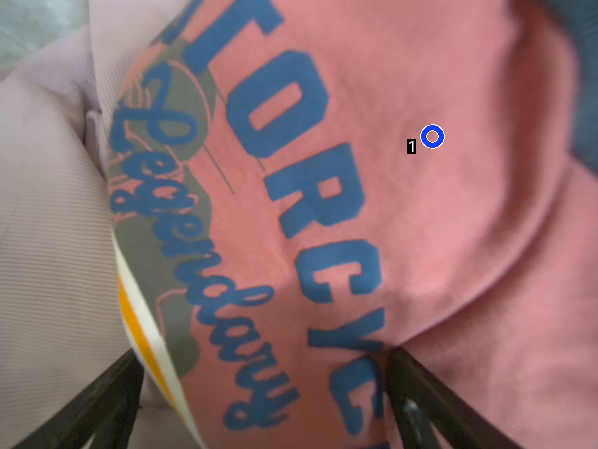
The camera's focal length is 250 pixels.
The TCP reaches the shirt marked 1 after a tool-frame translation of 4 centimetres right, 8 centimetres up and 0 centimetres forward.
